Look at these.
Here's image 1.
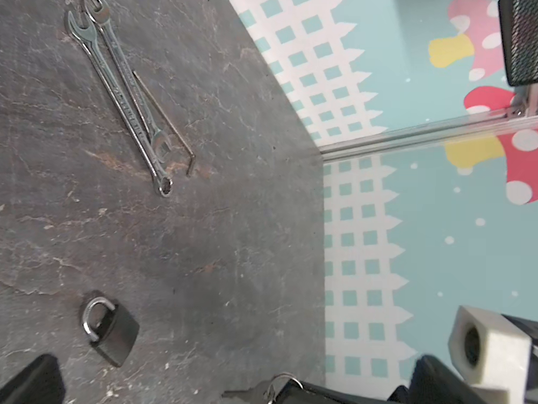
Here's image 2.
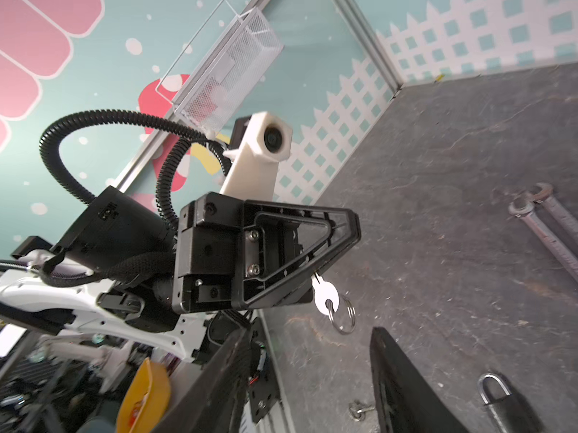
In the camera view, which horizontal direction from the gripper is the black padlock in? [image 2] right
